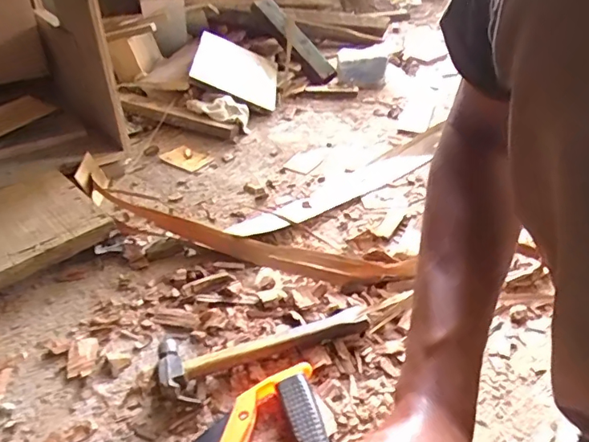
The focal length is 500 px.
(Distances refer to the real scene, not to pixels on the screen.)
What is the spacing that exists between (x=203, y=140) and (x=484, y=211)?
29.28 inches

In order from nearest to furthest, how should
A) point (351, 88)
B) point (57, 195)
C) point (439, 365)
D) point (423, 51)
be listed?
point (439, 365) < point (57, 195) < point (351, 88) < point (423, 51)

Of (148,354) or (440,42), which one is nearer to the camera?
(148,354)

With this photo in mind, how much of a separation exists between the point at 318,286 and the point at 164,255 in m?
0.240

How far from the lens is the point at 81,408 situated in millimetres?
539

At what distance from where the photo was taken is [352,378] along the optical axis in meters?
0.564

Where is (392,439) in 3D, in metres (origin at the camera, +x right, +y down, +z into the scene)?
(0.058, 0.128, 0.296)

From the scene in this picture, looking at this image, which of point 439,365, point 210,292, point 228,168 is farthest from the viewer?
point 228,168

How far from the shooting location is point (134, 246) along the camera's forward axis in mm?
757

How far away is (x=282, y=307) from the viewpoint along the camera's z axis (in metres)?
0.655

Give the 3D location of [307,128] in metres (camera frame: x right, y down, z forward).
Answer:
(0.029, -0.205, 1.113)

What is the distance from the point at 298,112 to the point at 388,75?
40.1 centimetres

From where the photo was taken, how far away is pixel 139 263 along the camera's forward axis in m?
0.732

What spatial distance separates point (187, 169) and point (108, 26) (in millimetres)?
475

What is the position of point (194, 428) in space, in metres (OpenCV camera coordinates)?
(-0.102, 0.213, 0.515)

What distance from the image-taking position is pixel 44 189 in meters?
0.791

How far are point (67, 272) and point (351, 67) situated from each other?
88.9cm

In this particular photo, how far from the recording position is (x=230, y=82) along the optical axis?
1.231 meters

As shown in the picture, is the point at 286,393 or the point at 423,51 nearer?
the point at 286,393

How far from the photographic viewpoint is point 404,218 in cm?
81.0

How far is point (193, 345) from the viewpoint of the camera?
60.6 cm

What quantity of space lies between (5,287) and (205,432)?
35.6 cm

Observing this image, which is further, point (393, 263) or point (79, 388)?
point (393, 263)
